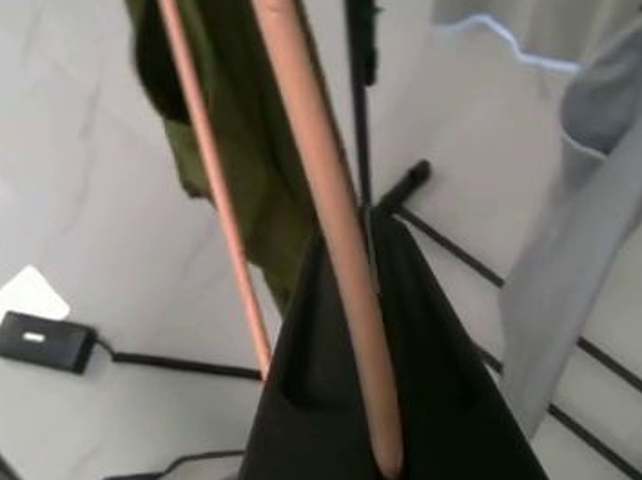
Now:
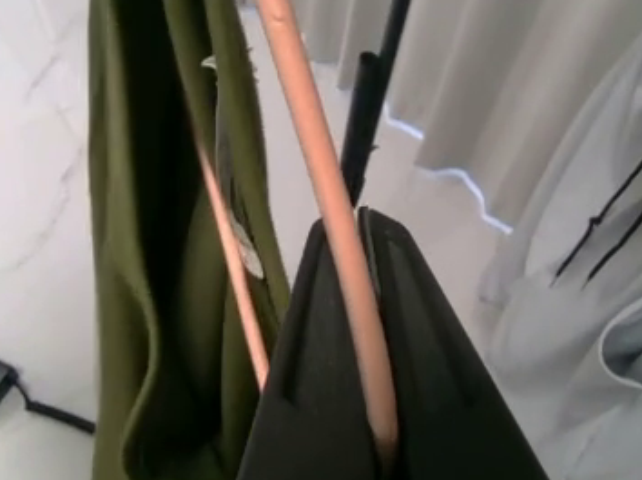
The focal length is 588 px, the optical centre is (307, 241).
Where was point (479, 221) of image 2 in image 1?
[515, 63]
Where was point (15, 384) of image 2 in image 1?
[97, 342]
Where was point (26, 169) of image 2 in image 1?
[45, 135]
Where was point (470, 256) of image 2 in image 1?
[512, 105]
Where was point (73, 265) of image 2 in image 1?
[117, 216]
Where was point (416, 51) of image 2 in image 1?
out of view
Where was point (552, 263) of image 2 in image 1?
hidden
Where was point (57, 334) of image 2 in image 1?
[121, 285]
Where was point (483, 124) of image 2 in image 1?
out of view
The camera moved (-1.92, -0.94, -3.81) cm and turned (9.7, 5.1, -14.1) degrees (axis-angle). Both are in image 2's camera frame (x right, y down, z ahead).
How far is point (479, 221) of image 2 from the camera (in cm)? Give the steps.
Match in image 1: (515, 63)
Lens distortion: small
Without the rotation = (515, 63) rotated by (-9.7, -5.1, 14.1) degrees = (476, 216)
Disparity in y = 216 - 221 = -5 px, too small to triangulate
Depth by eye ~ 157.7 cm
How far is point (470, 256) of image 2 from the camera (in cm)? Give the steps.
Match in image 1: (512, 105)
Lens distortion: small
Without the rotation = (512, 105) rotated by (-9.7, -5.1, 14.1) degrees = (466, 253)
Disparity in x = 466 - 470 = -4 px, too small to triangulate
Depth by eye ~ 150.8 cm
